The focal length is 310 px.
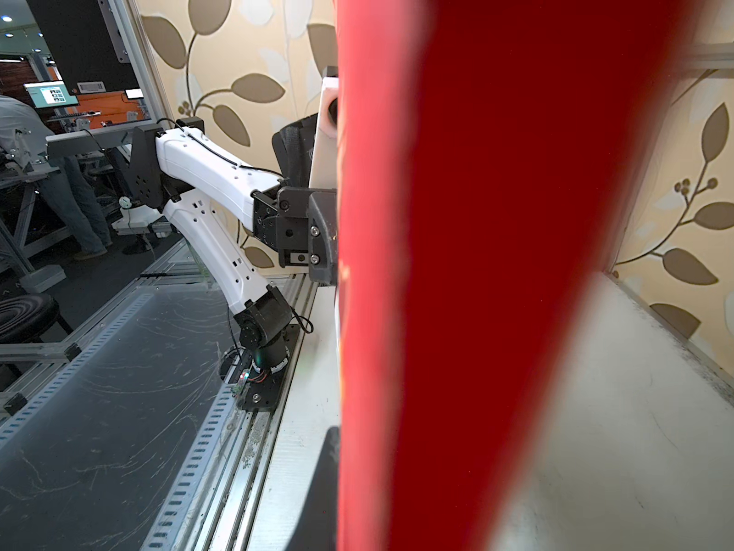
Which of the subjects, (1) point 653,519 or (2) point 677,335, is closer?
(1) point 653,519

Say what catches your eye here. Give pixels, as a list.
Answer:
- paper bag [471,286]

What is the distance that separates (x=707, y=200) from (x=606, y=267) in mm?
236

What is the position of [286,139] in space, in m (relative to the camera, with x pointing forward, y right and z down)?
(0.298, -0.080, -0.126)

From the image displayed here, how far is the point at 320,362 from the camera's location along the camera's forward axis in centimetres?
59.5

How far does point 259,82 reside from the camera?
0.65 meters

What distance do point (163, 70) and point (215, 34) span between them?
0.15 meters

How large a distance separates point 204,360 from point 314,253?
0.49 meters

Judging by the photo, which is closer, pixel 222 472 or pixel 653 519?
pixel 653 519

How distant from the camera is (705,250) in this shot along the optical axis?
0.55m

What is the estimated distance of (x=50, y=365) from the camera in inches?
25.35

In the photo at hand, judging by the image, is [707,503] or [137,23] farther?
[137,23]

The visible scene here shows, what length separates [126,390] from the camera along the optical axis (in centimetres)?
57.3

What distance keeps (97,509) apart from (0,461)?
234 millimetres

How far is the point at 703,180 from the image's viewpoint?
21.69 inches

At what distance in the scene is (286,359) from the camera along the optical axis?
591 mm

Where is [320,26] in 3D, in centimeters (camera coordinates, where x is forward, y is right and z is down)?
(59.7, -9.3, -46.0)

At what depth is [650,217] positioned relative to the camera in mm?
657
